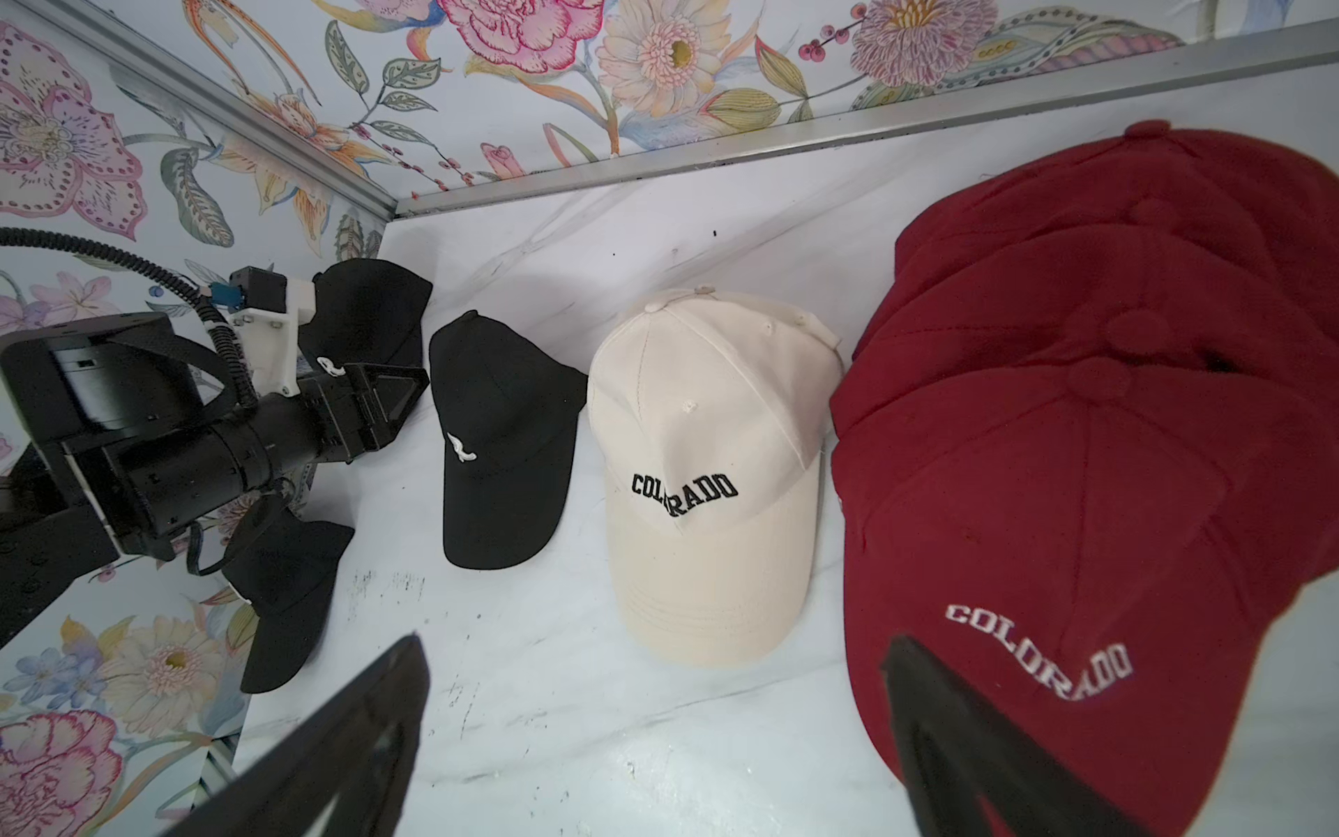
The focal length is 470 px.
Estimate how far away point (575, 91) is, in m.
0.453
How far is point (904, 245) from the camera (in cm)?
30.0
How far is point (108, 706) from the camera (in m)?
0.543
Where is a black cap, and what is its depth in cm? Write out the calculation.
Location: (509, 399)
Endpoints: (504, 324), (522, 561)
Size in the image = sqrt((522 - 504)^2 + (561 - 324)^2) = 238 px
True size ≈ 19.8 cm
Depth = focal length * true size / size in the image = 470 * 19.8 / 238 = 39.1 cm
